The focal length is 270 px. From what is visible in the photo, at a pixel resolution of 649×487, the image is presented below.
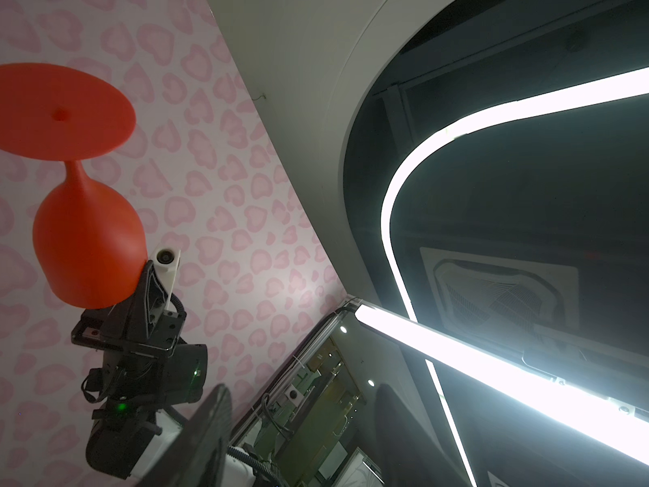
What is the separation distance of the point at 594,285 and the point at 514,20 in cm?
143.1

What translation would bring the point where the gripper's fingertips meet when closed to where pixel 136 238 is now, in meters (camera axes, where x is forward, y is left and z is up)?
(0.141, 0.163, 0.056)

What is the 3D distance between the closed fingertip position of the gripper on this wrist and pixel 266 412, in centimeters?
81.3

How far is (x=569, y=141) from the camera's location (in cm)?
153.8

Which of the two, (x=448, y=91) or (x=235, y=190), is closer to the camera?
(x=235, y=190)

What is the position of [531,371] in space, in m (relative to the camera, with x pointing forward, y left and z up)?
(0.575, -0.404, -0.235)

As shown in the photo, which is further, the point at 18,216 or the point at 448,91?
the point at 448,91

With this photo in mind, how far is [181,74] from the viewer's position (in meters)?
0.593

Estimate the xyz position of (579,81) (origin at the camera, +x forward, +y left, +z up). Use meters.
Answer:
(1.158, -0.986, 0.588)

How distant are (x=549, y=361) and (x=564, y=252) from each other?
1.640m

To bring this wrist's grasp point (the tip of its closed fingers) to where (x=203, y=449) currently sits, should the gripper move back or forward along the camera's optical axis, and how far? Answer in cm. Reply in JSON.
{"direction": "back", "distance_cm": 2.8}

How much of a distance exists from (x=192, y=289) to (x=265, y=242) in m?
0.230

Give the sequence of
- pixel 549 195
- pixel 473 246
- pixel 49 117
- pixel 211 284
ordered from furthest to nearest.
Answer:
pixel 473 246 > pixel 549 195 > pixel 211 284 > pixel 49 117

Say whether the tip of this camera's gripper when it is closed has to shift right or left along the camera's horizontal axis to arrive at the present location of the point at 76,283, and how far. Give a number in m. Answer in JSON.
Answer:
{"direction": "left", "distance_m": 0.196}

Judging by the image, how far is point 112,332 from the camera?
261 mm

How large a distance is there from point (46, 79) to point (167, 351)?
0.249 meters

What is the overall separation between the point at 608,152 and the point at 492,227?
0.660 metres

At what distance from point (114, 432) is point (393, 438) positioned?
1.288 ft

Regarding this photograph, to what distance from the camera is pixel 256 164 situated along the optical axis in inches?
29.34

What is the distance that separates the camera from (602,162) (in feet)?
4.923

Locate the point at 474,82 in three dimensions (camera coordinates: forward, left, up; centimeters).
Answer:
(182.2, -93.8, 95.1)

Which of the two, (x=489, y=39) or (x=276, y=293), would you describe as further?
(x=489, y=39)

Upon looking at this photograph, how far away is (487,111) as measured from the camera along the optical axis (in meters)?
1.404

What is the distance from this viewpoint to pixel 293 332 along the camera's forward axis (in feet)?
2.894

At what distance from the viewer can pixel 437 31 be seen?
5.714 ft

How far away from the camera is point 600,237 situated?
5.404 feet

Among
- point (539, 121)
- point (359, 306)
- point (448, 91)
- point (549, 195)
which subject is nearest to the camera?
point (359, 306)
